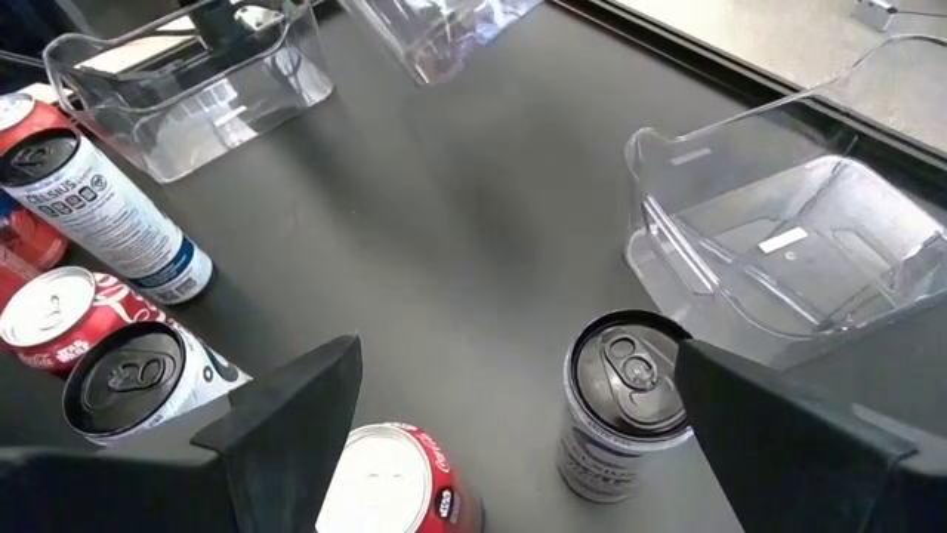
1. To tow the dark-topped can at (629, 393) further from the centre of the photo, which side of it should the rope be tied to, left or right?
Right.
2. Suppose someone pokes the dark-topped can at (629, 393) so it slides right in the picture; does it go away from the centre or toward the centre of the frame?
Away from the centre.
